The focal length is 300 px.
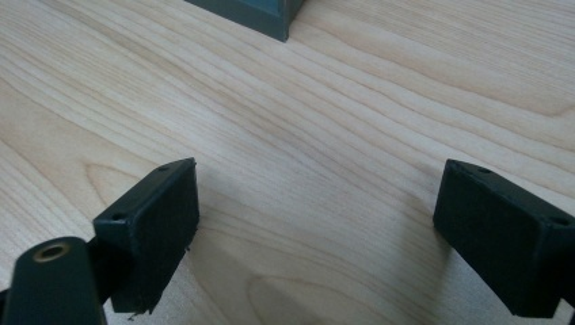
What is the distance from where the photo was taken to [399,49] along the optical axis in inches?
5.44

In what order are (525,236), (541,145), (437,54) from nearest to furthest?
(525,236), (541,145), (437,54)

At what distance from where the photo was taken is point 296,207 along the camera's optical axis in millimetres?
103

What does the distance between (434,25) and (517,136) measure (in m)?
0.07

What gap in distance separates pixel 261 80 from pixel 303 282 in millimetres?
85

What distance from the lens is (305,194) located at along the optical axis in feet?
0.35

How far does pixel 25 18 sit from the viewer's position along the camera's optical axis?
0.497ft

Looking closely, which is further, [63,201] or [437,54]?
[437,54]

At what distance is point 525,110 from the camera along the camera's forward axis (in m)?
0.12

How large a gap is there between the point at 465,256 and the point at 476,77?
9.0cm

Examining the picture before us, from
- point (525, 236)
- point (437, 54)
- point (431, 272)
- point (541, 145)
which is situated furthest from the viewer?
point (437, 54)

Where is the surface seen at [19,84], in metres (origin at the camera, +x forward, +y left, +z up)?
(0.130, 0.119, 0.035)

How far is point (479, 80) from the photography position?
129mm

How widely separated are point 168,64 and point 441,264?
0.14 metres

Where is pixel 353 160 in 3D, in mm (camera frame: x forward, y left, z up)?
(111, -25, 1)

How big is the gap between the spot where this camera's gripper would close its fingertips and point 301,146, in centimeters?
1.3

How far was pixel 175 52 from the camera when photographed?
0.456 ft

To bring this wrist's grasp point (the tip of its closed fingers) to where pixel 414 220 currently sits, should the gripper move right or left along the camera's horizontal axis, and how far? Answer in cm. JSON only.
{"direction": "right", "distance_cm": 3.5}

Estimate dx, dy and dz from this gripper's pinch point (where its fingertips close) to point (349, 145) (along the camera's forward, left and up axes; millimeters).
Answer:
(2, -15, 13)

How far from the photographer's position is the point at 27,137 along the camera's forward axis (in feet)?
0.39

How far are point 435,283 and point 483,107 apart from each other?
0.08m

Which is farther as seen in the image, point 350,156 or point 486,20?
point 486,20

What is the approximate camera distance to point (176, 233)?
3.02 inches

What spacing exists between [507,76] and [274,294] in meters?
0.14

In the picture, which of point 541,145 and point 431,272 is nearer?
point 431,272

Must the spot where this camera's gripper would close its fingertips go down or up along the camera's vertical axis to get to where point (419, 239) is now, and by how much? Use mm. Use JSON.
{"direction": "down", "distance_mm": 19}

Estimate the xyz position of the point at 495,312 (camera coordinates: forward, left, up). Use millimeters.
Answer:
(87, -62, -45)
